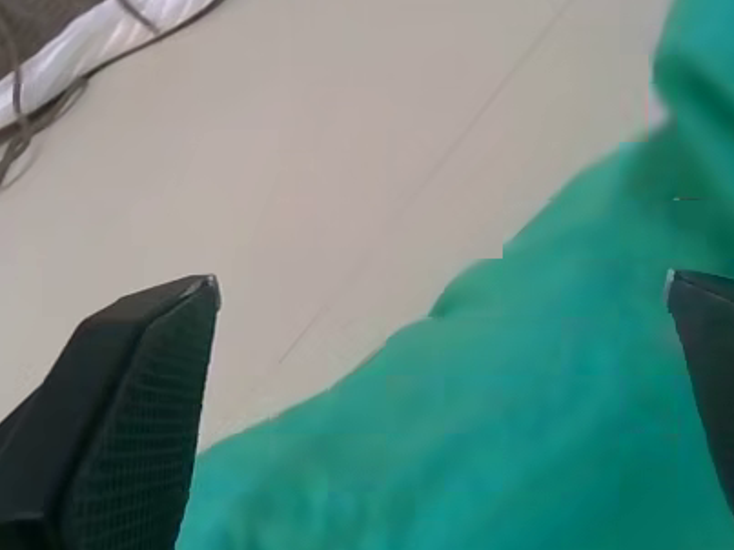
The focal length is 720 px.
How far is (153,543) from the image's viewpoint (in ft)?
0.26

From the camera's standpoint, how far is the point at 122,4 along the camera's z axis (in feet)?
1.43

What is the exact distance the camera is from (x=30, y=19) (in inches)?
16.00

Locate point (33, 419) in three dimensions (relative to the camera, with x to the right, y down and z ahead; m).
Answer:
(-0.031, 0.013, 0.068)

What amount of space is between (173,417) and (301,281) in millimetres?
194

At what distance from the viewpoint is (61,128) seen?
415 millimetres

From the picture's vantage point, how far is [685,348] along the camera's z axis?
0.328 ft

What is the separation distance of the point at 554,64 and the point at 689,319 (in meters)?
0.27

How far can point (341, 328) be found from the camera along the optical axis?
0.26m

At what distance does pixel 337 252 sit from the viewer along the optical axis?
0.29m

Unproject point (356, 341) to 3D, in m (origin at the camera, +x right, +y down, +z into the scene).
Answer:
(-0.004, 0.023, 0.251)

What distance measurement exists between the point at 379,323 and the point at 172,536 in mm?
172

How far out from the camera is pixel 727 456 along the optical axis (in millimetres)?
89

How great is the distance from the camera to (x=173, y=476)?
8.5 centimetres

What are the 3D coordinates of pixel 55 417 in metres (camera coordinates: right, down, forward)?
(-0.029, 0.013, 0.068)

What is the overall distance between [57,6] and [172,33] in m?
0.07
